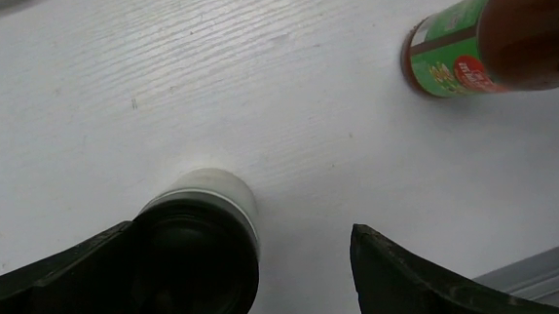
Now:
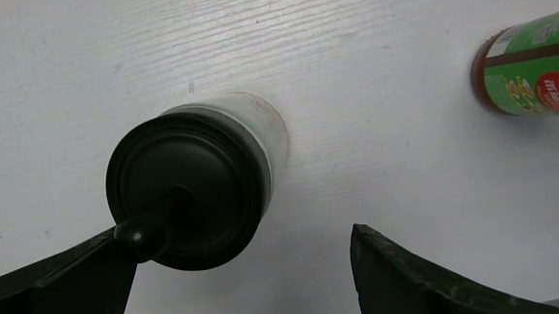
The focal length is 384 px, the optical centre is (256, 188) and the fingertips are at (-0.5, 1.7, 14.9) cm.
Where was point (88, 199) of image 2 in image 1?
[44, 225]
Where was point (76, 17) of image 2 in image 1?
[8, 45]
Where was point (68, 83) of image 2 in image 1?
[8, 112]
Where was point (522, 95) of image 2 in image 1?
[444, 78]
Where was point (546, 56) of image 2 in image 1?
[457, 40]
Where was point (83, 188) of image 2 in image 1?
[37, 215]
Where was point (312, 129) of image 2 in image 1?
[258, 131]
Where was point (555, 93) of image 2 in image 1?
[469, 74]
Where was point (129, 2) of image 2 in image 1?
[60, 26]
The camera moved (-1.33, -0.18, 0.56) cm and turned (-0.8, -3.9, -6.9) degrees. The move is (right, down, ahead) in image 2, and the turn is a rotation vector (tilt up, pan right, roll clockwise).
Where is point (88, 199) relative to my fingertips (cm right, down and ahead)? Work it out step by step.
In image 1: (44, 225)
Lens distortion: small, but the shift is too small to rely on once the turn is undone
Estimated depth: about 26.0 cm
Right of the camera = (x - centre x) * depth / focal length = (88 - 256) * 26.0 / 384 = -11.4 cm
Down from the camera = (y - centre y) * depth / focal length = (199 - 188) * 26.0 / 384 = 0.7 cm
From the fingertips = (right, down, depth) - fingertips = (-11.4, 0.7, 26.0) - (-0.5, 1.7, 14.9) = (-10.9, -1.0, 11.1) cm
Between the fingers? no
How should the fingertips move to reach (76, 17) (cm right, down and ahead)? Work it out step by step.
In image 1: (8, 45)
Lens distortion: small, but the shift is too small to rely on once the turn is undone
Estimated depth: about 23.7 cm
Right of the camera: about -11.3 cm
Down from the camera: about -10.7 cm
From the fingertips = (right, down, depth) - fingertips = (-11.3, -10.7, 23.7) - (-0.5, 1.7, 14.9) = (-10.8, -12.4, 8.8) cm
Between the fingers? no
